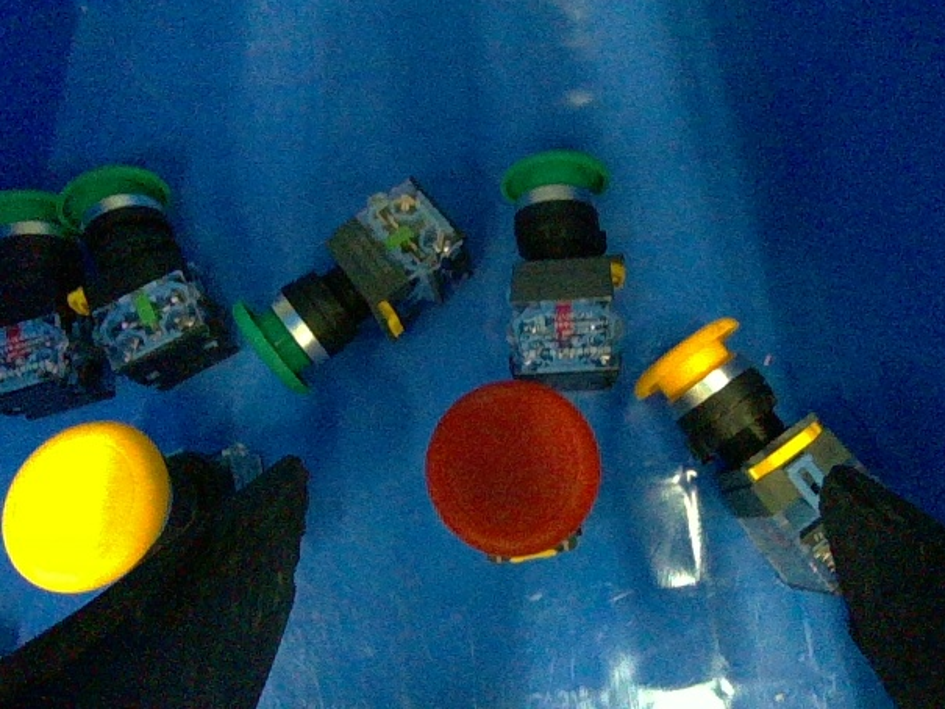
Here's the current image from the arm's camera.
Q1. Tell me the sideways offset of the yellow button at (88, 498) relative to the end effector. Tell me briefly.
A1. From here, 10.1 centimeters to the left.

Q2. How far is the fingertip position from the blue bin at (772, 92)? Answer in a sentence.
A2. That's about 20.2 centimeters.

Q3. Determine if the end effector, advanced 4 centimeters along its pointing direction, would still be short of the yellow button at (88, 498). Yes or no?
A3. No

Q4. gripper cam: up or down to line up with the yellow button at (88, 498)? Answer in a sentence.
A4. Move the hand down.

